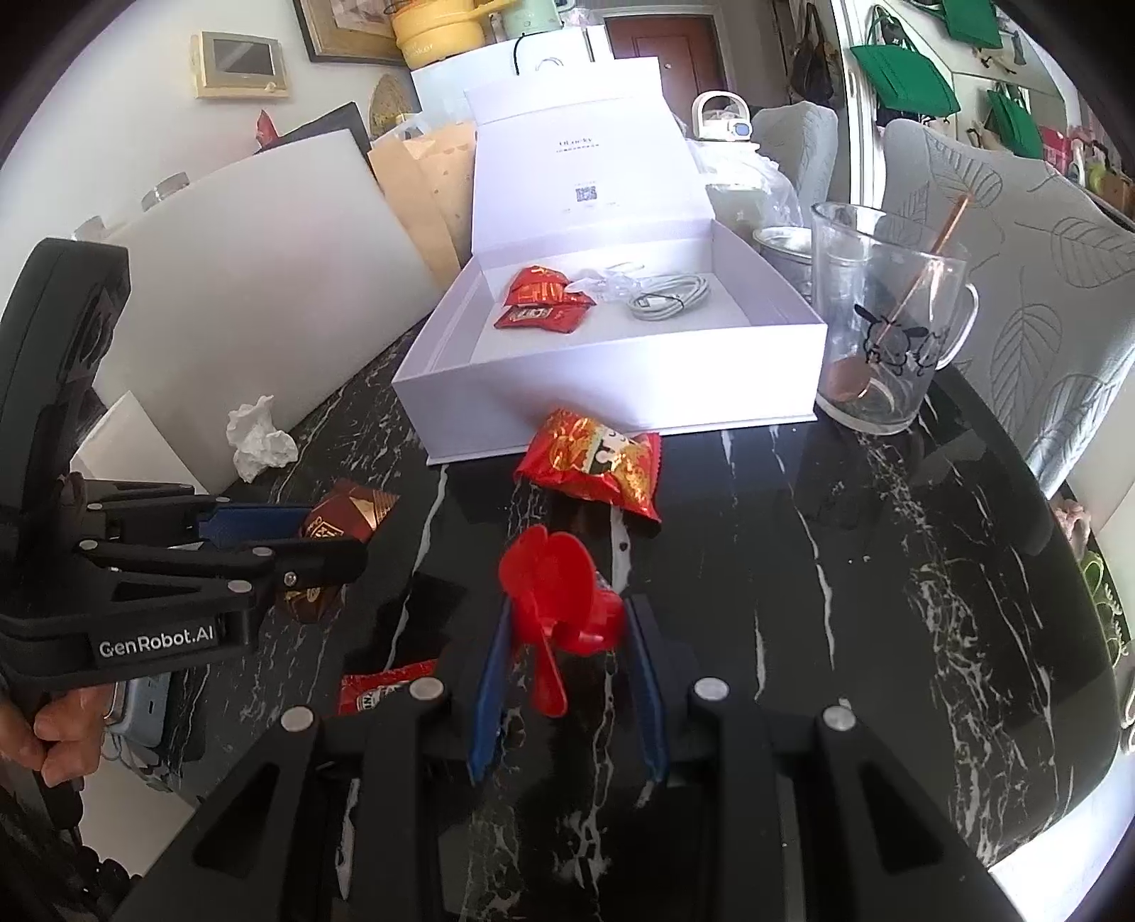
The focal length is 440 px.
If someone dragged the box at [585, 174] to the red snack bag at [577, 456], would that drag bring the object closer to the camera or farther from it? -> Closer.
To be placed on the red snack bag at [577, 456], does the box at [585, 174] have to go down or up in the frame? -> Down.
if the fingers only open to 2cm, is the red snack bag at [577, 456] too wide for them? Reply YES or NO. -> YES.
